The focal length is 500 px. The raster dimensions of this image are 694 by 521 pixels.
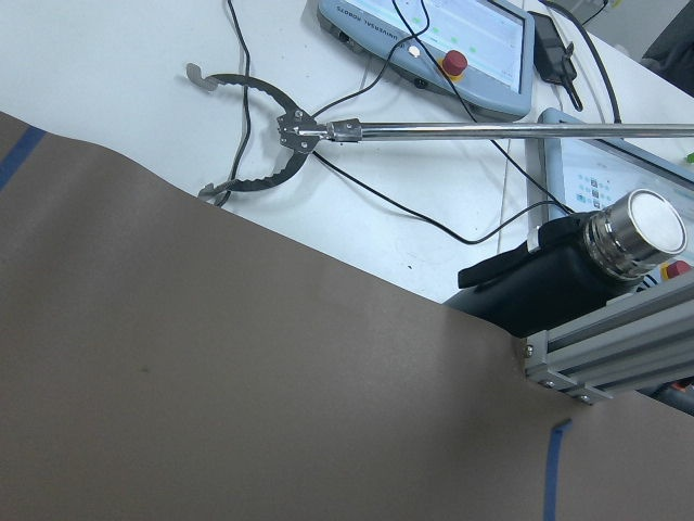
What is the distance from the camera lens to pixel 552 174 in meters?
0.617

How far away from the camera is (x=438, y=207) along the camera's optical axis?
0.561m

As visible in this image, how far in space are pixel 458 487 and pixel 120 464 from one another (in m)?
0.201

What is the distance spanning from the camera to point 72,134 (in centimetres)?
43.5

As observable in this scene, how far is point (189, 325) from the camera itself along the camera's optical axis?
300 mm

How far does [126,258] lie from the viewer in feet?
0.990

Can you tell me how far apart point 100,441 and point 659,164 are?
2.472 ft

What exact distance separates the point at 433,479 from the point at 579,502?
4.59 inches

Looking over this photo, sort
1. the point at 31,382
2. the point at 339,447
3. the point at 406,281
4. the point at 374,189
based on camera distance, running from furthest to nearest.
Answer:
1. the point at 374,189
2. the point at 406,281
3. the point at 339,447
4. the point at 31,382

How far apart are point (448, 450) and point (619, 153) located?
0.547 meters

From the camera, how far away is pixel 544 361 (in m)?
0.356

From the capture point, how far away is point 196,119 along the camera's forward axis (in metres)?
0.488

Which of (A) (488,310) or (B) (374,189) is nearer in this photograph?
(A) (488,310)

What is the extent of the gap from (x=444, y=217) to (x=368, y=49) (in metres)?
0.221

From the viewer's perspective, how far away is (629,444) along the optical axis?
388 millimetres

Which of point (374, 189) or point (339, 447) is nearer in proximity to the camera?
point (339, 447)

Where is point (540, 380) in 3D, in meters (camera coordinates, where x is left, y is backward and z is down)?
(-0.141, -0.370, 0.086)

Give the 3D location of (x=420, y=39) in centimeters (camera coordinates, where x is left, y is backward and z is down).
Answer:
(-8.8, -61.5, -27.3)

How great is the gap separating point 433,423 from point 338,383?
7.0cm

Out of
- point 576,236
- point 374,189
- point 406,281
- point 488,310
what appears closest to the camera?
point 576,236

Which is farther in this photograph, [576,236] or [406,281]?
[406,281]

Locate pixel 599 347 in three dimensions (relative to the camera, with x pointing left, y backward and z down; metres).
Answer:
(-0.158, -0.316, 0.053)

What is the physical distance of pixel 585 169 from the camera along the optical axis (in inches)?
25.43
